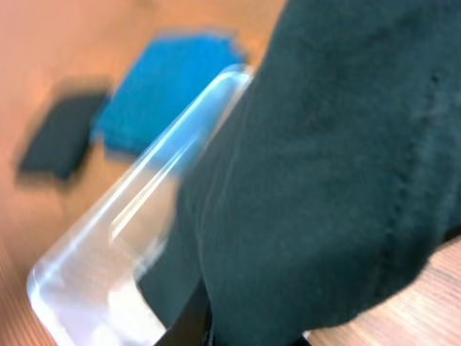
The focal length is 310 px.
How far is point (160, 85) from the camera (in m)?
0.601
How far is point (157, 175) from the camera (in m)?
0.428
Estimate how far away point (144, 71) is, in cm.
64.2
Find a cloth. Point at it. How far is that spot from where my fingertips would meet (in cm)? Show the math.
Where the fingertips would meet: pixel (232, 286), depth ≈ 9.5 cm
Cloth: pixel (183, 61), depth ≈ 62.2 cm
Ahead = object depth - fingertip depth = 62.2 - 9.5 = 52.7 cm
Right of the fingertips ≈ -9.9 cm
Down from the fingertips ≈ -25.6 cm
Straight-line distance = √(ahead² + right² + down²) = √(52.7² + (-9.9)² + (-25.6)²) = 59.4 cm
